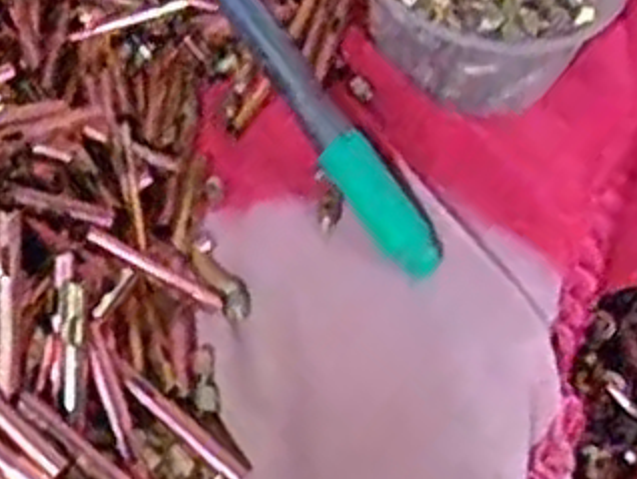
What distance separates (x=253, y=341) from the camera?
2.033 ft

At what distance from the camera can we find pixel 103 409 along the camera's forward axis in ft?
1.837

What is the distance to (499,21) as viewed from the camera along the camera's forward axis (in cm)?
69.2

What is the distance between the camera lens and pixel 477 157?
69.3 centimetres

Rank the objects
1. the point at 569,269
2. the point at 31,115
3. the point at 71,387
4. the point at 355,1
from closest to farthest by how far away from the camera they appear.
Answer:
the point at 71,387
the point at 31,115
the point at 569,269
the point at 355,1

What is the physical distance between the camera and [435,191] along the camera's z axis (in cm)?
69.2

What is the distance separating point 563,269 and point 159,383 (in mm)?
233

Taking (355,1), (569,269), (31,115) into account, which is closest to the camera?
(31,115)

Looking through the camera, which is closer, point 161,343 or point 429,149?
point 161,343

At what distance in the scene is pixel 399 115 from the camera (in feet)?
2.398

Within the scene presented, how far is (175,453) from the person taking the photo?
570 millimetres

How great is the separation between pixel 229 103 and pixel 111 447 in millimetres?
270

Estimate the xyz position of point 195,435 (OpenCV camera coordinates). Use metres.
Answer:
(-0.057, 0.090, 0.569)

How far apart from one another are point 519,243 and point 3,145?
10.82 inches

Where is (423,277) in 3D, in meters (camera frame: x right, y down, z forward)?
(0.055, 0.020, 0.650)

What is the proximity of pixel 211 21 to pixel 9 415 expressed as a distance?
11.95 inches

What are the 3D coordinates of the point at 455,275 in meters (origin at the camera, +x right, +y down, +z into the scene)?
(0.071, 0.018, 0.649)

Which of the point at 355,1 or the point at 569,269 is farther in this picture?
the point at 355,1

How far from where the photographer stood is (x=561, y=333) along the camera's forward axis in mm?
664

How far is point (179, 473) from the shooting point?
0.567 metres

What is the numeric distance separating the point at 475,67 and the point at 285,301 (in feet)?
0.626

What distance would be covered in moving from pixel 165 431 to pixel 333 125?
0.675 ft

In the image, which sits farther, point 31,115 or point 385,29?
point 385,29
